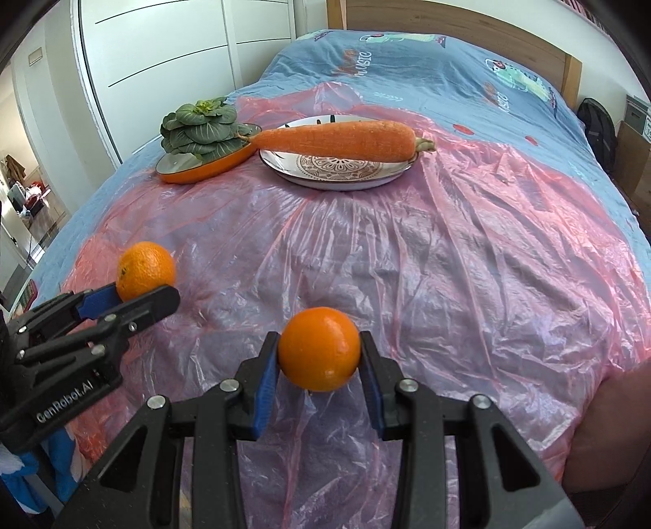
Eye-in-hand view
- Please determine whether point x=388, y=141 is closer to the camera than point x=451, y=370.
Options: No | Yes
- No
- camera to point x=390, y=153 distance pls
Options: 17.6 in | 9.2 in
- 9.2 in
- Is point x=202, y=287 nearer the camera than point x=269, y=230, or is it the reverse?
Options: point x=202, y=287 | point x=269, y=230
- point x=202, y=287
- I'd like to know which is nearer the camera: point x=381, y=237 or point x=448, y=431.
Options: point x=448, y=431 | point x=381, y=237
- point x=448, y=431
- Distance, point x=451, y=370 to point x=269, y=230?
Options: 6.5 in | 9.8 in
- 6.5 in
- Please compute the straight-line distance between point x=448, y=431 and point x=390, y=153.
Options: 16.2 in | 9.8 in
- 9.8 in
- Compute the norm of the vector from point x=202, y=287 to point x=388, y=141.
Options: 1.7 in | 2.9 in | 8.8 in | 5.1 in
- 8.8 in
